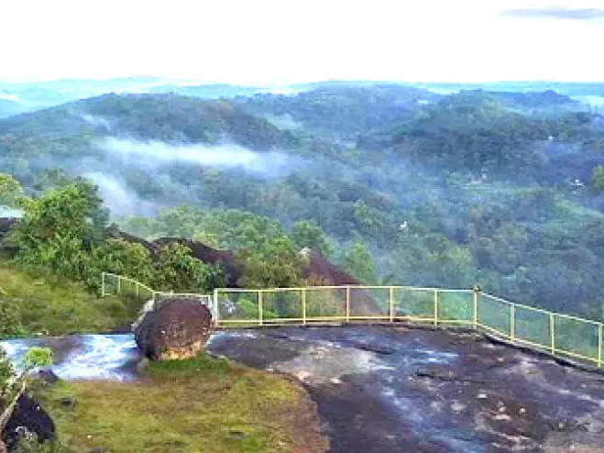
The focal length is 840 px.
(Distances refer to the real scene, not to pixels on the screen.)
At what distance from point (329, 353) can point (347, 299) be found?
336 centimetres

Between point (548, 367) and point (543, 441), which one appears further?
point (548, 367)

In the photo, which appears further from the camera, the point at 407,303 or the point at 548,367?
the point at 407,303

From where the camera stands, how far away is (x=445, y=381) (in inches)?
917

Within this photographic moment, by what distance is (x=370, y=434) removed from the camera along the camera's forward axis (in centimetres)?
1992

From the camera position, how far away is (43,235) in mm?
45500

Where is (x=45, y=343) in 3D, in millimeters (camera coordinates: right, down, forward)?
(-8163, 3718, 26507)

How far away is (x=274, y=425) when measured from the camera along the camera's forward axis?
20.5 metres

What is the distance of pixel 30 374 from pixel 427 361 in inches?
446

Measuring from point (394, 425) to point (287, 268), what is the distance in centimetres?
2501

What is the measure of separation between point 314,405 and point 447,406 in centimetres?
340

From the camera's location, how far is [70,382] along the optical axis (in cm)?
2300

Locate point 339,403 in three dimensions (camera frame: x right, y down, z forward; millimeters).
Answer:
(977, 4619, 21872)

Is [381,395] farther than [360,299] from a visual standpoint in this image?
No

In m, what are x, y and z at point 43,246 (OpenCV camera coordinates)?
(-13.73, 1.05, 44.26)

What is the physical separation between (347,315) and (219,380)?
284 inches

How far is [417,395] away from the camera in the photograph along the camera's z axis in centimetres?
2237

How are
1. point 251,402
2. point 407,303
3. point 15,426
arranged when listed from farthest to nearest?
point 407,303, point 251,402, point 15,426

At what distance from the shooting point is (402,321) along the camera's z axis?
29.5 metres

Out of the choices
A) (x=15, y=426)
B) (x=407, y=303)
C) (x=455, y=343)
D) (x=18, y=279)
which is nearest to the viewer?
(x=15, y=426)

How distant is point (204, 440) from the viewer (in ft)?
63.8

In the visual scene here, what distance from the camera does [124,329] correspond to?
109 ft

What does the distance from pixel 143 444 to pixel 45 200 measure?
29.4 metres
